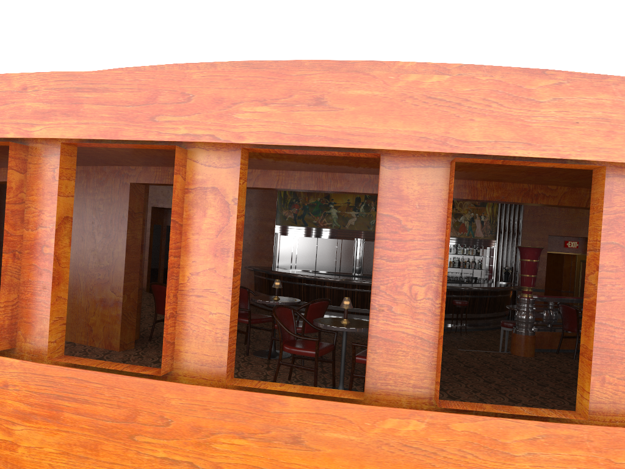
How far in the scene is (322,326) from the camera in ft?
16.9

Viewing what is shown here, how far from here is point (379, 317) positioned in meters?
3.30

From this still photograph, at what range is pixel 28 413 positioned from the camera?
139 inches

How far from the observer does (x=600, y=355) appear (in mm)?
3213

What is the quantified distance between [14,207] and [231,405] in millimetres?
2070

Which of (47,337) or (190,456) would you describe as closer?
(190,456)

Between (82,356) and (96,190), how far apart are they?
2048mm

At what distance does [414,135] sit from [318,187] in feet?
9.29

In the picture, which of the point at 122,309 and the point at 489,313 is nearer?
the point at 122,309

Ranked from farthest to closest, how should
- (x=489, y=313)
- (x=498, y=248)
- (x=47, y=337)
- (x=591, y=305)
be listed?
(x=498, y=248)
(x=489, y=313)
(x=47, y=337)
(x=591, y=305)

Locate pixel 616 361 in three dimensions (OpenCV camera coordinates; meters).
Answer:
(1.81, 0.71, 3.21)

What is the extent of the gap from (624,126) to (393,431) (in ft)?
7.00

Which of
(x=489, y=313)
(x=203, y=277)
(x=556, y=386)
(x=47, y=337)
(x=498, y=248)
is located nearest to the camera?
(x=203, y=277)

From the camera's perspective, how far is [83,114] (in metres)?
3.46

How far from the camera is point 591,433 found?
301 cm

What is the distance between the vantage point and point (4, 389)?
3.61 m

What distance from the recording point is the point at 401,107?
307 centimetres

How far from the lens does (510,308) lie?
30.8 ft

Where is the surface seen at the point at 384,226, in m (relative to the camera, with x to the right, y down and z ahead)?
(0.44, -0.09, 3.30)

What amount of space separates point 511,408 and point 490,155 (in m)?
1.50

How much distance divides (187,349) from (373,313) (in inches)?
48.4

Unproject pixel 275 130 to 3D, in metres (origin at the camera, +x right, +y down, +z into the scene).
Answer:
(-0.22, -0.66, 3.18)

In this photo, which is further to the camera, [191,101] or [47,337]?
[47,337]
